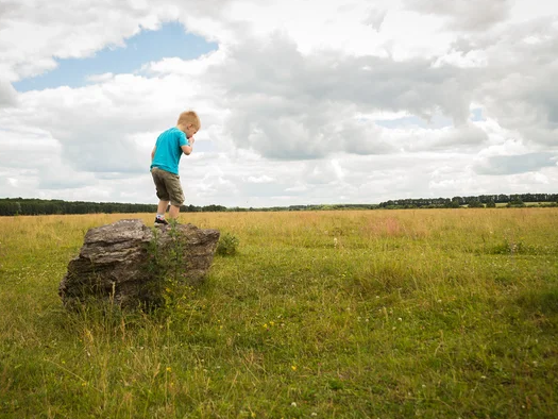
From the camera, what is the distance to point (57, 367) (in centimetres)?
486

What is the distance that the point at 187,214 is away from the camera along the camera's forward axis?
2947cm

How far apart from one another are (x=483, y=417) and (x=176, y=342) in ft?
13.0

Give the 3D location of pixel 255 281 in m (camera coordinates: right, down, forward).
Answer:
(-0.49, 1.51, 8.17)

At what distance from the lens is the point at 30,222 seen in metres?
20.2

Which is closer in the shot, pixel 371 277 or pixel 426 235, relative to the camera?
pixel 371 277

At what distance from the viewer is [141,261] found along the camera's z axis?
6.88 metres

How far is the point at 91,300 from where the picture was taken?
21.6ft

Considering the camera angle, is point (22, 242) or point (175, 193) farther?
point (22, 242)

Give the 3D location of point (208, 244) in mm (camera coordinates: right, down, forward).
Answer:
(-1469, 727, 8158)

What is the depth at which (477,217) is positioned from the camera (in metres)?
21.4

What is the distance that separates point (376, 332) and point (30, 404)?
4.28m

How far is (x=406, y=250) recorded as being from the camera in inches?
438

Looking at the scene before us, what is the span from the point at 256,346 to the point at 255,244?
7932 millimetres

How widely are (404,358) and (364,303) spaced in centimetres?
196

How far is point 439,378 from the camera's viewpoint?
168 inches

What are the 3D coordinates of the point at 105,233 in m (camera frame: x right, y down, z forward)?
(-3.13, 0.44, 7.03)

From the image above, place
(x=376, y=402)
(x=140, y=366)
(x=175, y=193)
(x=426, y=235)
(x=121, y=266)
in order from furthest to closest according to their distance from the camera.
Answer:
(x=426, y=235)
(x=175, y=193)
(x=121, y=266)
(x=140, y=366)
(x=376, y=402)

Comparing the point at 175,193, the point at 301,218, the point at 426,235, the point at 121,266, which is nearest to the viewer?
the point at 121,266

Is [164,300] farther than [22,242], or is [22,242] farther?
[22,242]

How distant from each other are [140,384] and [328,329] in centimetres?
265

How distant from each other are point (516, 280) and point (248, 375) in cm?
517

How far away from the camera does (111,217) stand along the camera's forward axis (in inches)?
990
